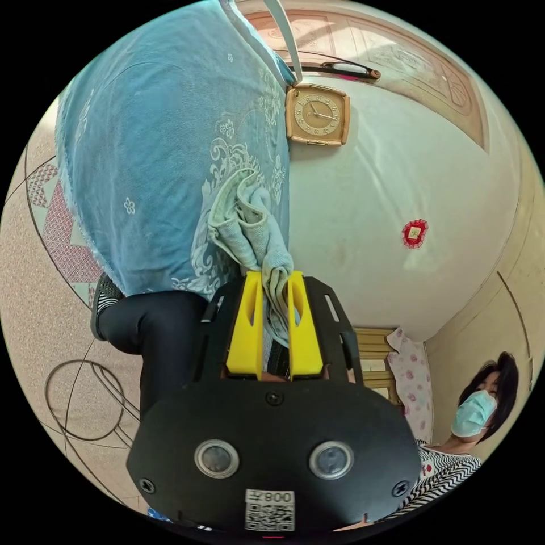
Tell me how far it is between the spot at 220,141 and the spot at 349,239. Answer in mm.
I get 1339 mm.

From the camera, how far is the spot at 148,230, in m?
Close to 0.179 m.

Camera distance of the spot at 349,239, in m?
I'd estimate 1.314 m.

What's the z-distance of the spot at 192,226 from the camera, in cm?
22.0 cm, roughly.

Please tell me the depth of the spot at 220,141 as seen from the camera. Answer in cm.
Somewhere near 22.7 cm.

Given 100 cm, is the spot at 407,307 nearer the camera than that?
No

